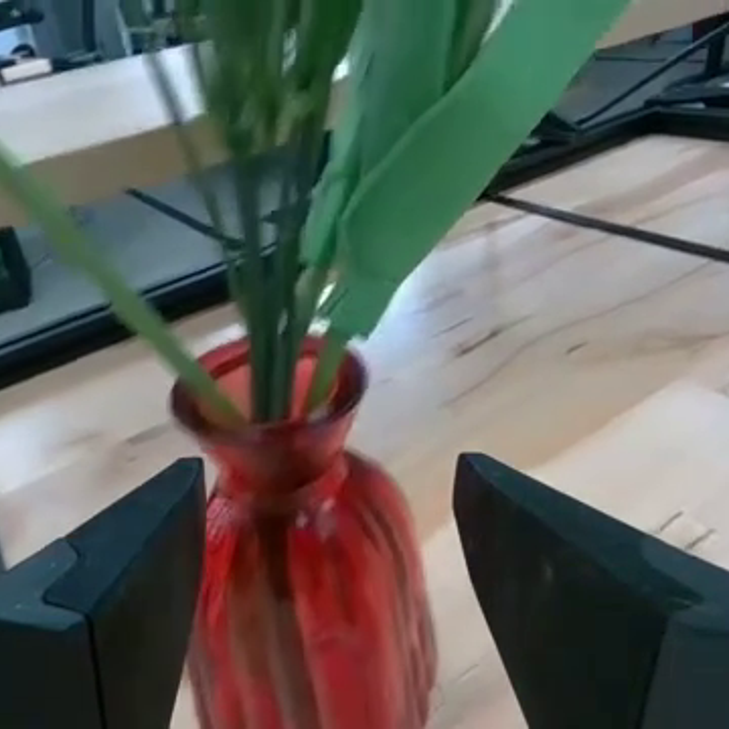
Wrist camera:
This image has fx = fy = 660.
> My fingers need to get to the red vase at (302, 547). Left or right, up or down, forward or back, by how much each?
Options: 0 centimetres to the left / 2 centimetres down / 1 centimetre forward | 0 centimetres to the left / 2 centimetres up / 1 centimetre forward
0 centimetres to the left / 2 centimetres down / 1 centimetre forward
